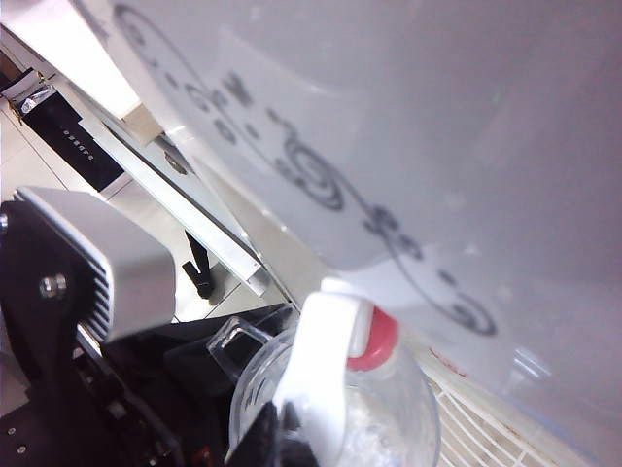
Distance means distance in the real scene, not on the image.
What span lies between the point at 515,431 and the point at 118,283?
24.4cm

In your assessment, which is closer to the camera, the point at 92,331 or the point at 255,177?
the point at 255,177

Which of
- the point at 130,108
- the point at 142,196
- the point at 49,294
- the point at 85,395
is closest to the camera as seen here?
the point at 49,294

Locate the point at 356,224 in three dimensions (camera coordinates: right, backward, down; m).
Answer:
(0.006, -0.068, -0.001)

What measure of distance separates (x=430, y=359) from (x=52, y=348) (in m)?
0.217

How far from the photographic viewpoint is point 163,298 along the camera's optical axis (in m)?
0.134

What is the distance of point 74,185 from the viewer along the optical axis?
4.974 ft

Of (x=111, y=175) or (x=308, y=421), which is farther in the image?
(x=111, y=175)

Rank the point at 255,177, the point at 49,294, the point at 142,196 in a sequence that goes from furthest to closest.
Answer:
the point at 142,196, the point at 49,294, the point at 255,177

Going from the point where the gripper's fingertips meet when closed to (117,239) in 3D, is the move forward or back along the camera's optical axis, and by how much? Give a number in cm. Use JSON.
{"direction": "forward", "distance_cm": 2.4}

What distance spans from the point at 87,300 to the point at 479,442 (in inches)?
9.71

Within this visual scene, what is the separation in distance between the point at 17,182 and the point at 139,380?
1791 millimetres

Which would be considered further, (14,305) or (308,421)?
(14,305)

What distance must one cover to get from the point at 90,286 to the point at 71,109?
1389 mm

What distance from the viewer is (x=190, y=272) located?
1.139 meters

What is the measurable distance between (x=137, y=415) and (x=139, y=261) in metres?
0.069

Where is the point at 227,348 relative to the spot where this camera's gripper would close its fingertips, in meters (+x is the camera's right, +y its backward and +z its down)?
(-0.031, -0.105, 0.016)

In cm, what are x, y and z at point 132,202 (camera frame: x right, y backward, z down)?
(-56.5, -136.4, -9.0)

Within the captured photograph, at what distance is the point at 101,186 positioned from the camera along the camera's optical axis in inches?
57.10

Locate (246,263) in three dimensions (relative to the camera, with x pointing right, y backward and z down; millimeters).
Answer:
(-69, -432, 30)

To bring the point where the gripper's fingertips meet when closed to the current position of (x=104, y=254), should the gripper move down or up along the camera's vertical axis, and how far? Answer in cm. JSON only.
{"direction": "up", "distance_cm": 3.1}

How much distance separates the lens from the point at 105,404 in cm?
15.6

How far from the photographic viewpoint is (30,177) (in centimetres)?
160.8

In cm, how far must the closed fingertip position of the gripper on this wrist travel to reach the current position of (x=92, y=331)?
6.1

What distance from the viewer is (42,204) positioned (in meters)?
0.126

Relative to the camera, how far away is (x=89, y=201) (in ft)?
0.456

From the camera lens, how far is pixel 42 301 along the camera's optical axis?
0.387 ft
